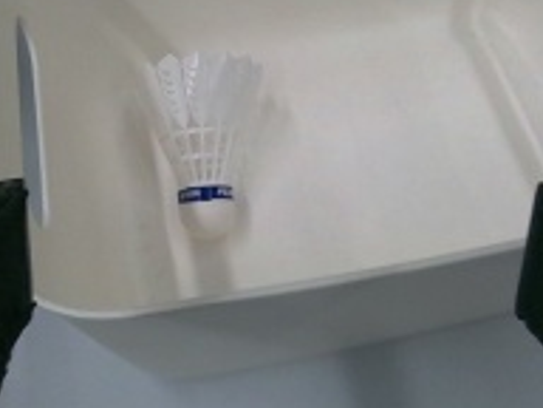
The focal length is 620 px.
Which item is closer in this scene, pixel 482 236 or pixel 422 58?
pixel 482 236

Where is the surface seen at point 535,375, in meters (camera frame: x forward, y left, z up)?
(0.281, -0.113, -0.073)

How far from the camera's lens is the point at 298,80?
33.0cm

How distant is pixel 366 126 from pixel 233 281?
0.348 feet

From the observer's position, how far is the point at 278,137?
12.50 inches

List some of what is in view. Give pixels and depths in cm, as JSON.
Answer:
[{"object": "white shuttlecock", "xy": [207, 145], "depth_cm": 28.0}]

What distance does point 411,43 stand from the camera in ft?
1.118

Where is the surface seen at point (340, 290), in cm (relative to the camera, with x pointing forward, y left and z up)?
(14.6, -1.6, -2.0)

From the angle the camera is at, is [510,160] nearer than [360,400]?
No

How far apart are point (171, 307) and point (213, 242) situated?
16.1 cm

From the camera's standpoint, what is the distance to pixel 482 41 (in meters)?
0.341

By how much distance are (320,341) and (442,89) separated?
0.532ft

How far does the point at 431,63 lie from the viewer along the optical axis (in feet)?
1.101

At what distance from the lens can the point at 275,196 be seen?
0.305 metres

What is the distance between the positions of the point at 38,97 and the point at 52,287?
8.1 cm

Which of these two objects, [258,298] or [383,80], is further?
[383,80]

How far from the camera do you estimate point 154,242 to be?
11.42 inches

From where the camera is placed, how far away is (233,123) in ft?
0.930
